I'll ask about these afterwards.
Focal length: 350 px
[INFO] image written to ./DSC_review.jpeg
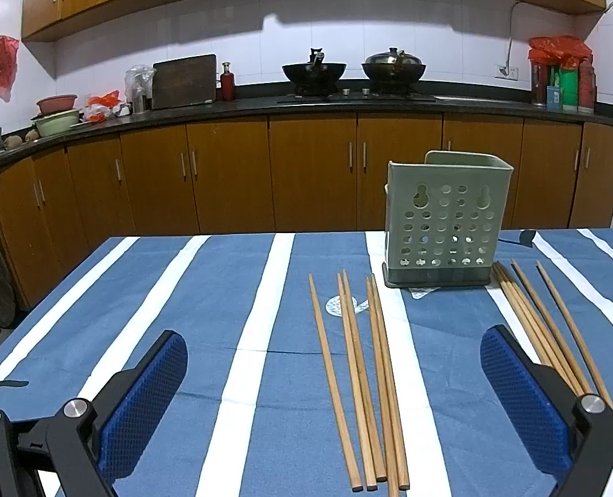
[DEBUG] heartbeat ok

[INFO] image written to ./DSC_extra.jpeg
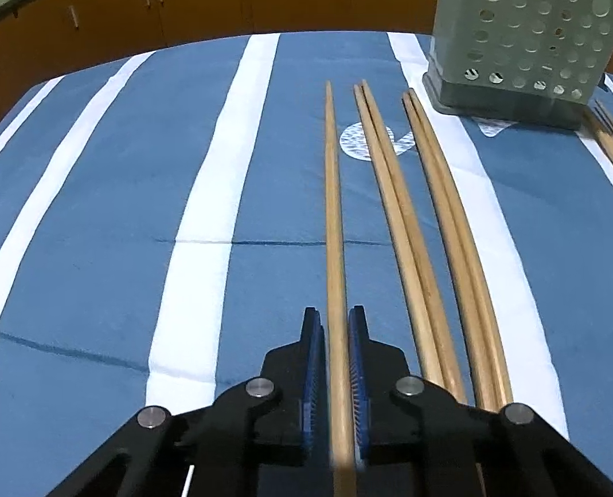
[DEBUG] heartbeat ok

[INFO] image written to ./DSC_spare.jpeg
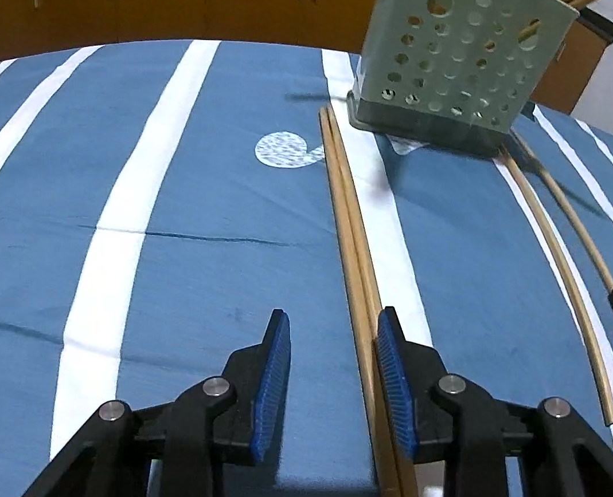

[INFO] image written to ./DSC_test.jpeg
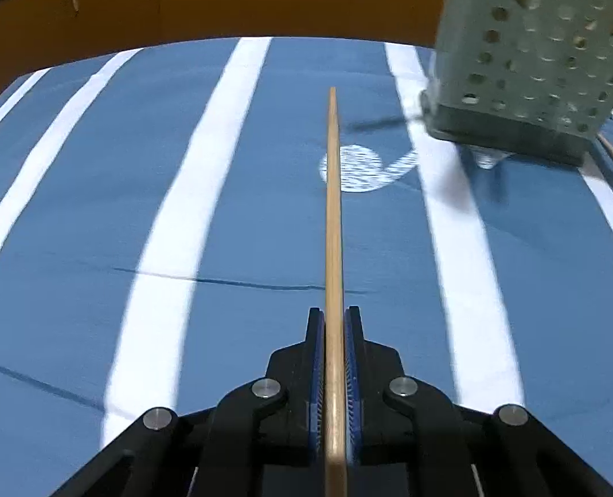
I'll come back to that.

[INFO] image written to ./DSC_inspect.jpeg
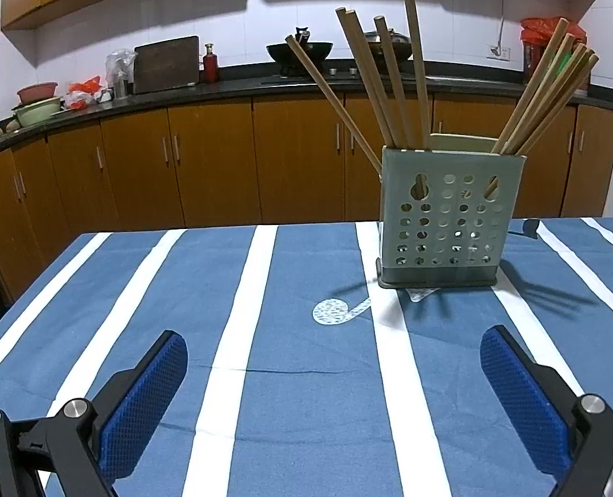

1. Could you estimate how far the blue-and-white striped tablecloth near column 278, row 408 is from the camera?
0.8 ft
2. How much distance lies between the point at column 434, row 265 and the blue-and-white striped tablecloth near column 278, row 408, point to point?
0.7 ft
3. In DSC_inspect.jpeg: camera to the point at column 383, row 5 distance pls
5.2 ft
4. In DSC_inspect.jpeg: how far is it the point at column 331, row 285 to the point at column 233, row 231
0.6 ft
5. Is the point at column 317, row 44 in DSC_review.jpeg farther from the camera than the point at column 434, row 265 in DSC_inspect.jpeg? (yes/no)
yes
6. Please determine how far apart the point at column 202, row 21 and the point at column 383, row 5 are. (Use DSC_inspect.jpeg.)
3.4 ft
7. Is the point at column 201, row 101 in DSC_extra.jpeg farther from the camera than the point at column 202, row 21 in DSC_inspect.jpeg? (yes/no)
no
